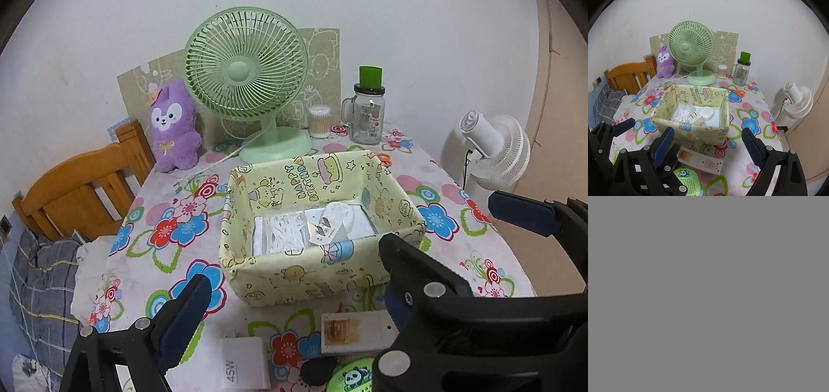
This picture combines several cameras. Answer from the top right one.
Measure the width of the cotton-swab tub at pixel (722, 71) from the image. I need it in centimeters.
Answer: About 5.4 centimeters
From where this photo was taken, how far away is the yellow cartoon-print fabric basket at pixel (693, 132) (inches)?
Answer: About 8.1 inches
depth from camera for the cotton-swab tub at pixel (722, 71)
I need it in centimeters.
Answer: About 52.0 centimeters
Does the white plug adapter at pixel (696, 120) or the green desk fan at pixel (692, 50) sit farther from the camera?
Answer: The green desk fan
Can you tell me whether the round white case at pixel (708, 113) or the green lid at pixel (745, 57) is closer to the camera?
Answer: The round white case
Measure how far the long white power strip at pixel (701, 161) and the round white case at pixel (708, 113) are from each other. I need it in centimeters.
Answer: About 15.9 centimeters
